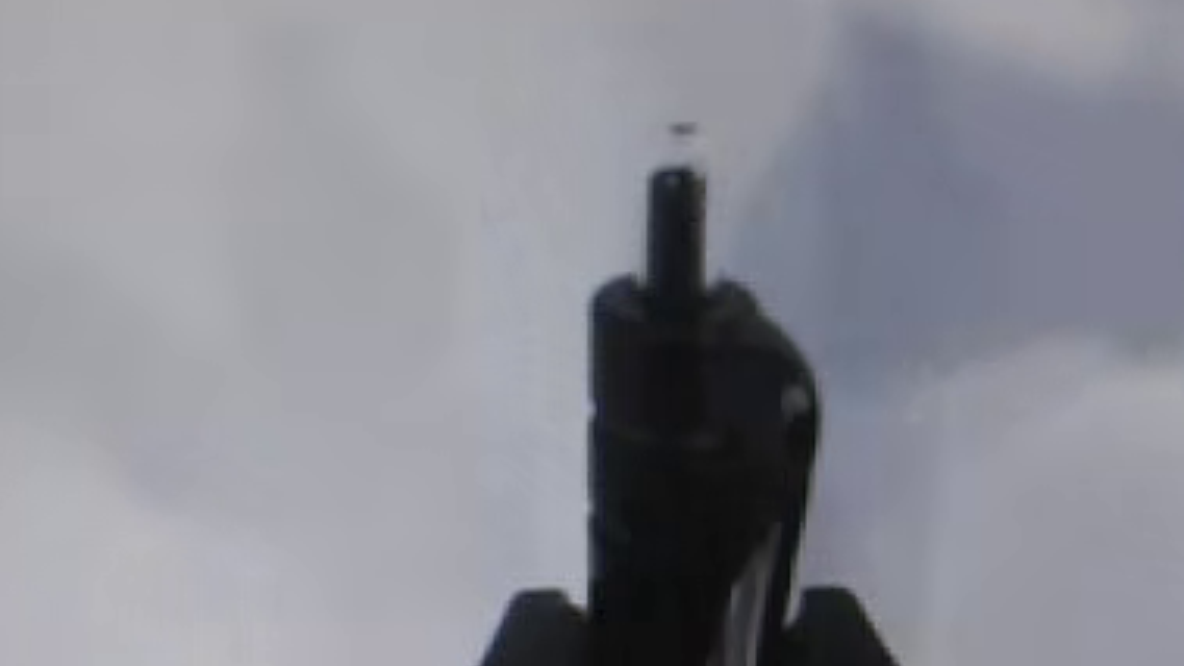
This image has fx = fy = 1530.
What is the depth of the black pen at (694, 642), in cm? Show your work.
True size ≈ 1.3 cm
Opposite edges: (589, 642), (780, 643)
Apparent size = √((780 - 589)² + (643 - 642)²) = 191 px
Depth = focal length × true size / apparent size = 1530 × 1.3 / 191 = 10.4 cm
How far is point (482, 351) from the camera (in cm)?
14.2
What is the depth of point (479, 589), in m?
0.15
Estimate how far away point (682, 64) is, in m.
0.13
